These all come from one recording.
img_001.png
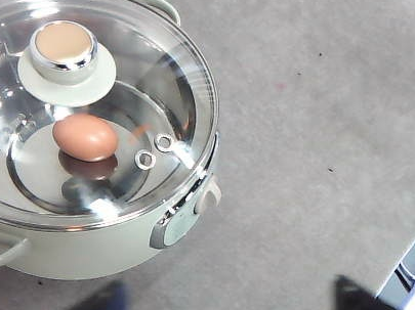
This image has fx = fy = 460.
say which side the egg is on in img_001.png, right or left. left
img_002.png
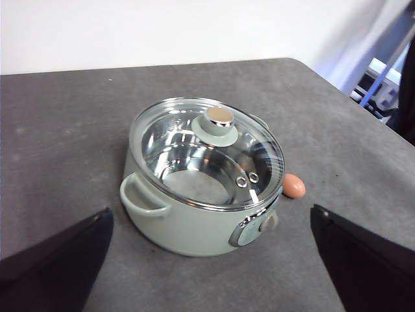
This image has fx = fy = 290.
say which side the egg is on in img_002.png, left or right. right
